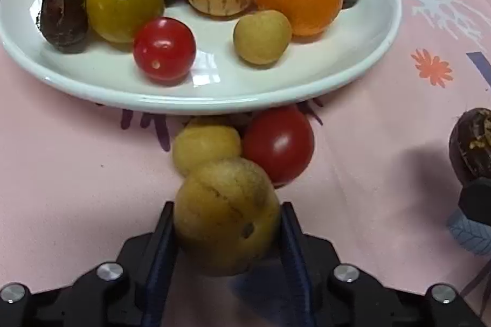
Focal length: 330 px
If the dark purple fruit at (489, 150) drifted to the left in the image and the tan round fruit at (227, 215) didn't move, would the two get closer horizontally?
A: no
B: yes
B
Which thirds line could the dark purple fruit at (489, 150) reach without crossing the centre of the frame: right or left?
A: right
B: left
A
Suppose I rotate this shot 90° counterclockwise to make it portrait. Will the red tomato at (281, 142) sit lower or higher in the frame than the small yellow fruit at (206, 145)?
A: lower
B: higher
B
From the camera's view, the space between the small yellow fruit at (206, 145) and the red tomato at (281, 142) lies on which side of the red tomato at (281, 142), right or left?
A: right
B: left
B
